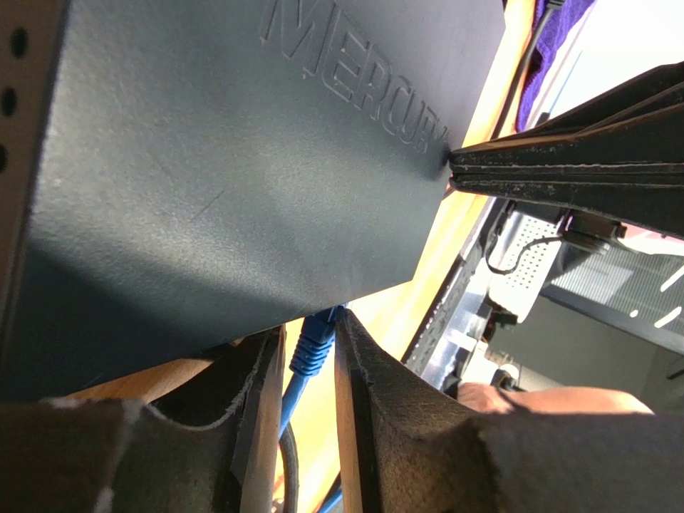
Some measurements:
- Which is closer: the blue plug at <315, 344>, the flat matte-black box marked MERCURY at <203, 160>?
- The flat matte-black box marked MERCURY
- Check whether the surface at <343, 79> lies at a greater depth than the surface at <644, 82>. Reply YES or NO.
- NO
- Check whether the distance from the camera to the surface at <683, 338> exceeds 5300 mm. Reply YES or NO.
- NO
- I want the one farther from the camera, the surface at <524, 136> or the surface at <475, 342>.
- The surface at <475, 342>
